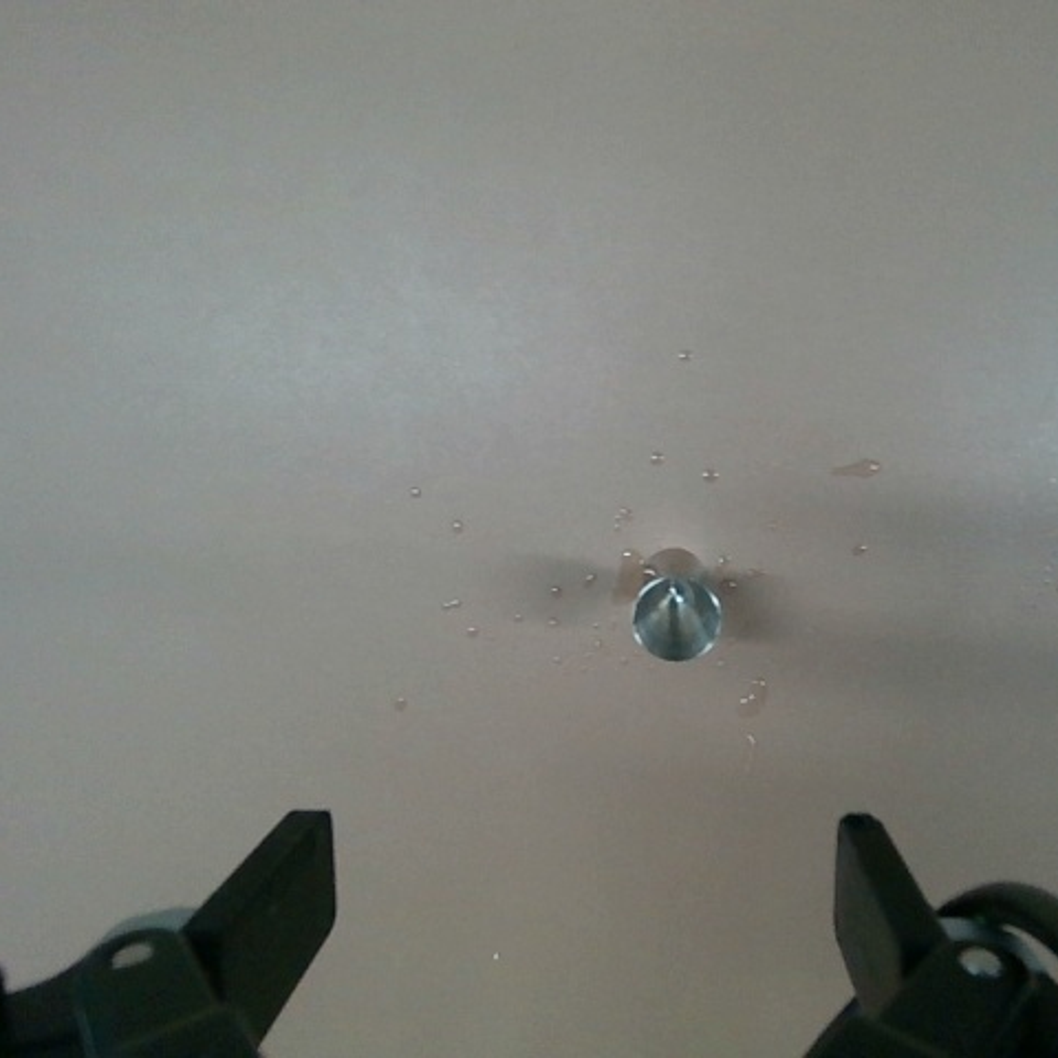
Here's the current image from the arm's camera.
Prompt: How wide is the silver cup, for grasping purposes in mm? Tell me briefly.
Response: 48 millimeters wide.

